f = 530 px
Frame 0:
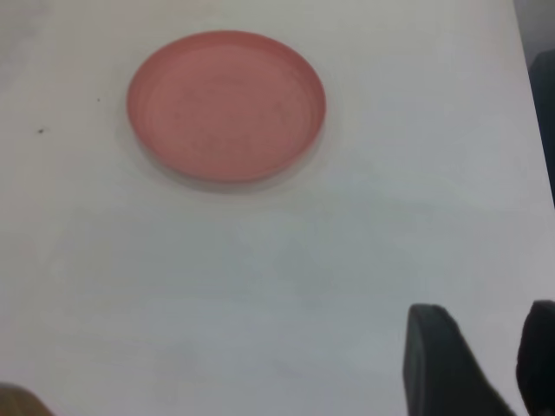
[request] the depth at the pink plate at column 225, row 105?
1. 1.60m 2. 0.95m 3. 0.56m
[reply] 3
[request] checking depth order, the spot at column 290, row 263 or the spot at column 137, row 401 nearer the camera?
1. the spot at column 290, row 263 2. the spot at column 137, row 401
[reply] 2
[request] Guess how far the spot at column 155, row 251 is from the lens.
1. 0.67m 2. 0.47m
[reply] 2
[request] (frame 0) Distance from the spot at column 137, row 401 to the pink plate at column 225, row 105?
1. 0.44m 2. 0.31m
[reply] 2
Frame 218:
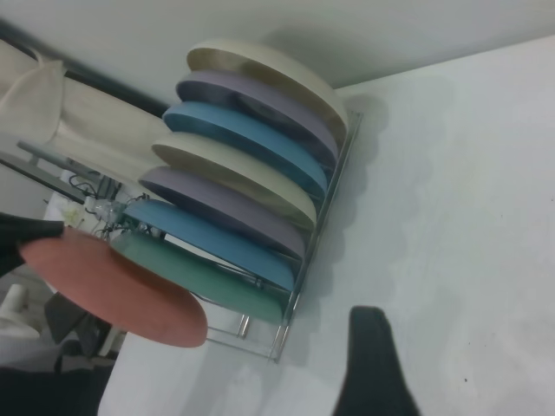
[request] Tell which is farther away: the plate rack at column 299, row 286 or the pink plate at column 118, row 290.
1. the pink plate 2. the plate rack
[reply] 2
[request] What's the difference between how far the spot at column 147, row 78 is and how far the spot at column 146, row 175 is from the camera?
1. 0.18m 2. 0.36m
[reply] 2
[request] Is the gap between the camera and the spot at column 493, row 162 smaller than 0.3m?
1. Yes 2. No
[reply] 2
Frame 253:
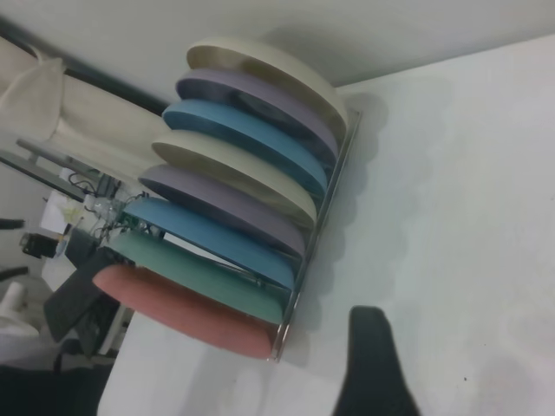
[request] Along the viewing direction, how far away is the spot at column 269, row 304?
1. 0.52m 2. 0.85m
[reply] 1
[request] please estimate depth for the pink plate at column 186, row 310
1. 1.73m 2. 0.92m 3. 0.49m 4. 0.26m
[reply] 3
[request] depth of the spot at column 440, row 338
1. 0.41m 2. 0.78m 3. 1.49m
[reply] 1
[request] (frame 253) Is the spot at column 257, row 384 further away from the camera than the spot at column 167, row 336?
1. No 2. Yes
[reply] 1
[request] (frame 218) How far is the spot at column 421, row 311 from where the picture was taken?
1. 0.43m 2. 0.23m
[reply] 1
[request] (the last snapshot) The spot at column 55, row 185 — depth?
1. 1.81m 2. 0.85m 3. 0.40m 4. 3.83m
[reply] 1
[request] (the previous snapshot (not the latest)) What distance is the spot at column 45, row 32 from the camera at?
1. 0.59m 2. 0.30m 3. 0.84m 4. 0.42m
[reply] 3
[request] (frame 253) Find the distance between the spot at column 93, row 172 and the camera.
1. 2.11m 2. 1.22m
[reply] 1
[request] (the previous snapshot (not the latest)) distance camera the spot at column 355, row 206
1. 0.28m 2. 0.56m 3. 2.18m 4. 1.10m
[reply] 2
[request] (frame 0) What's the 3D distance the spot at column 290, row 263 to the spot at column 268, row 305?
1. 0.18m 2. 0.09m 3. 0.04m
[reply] 3
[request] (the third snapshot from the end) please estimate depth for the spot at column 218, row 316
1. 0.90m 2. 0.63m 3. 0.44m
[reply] 3
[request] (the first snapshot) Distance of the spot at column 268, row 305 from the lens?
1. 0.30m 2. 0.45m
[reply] 2
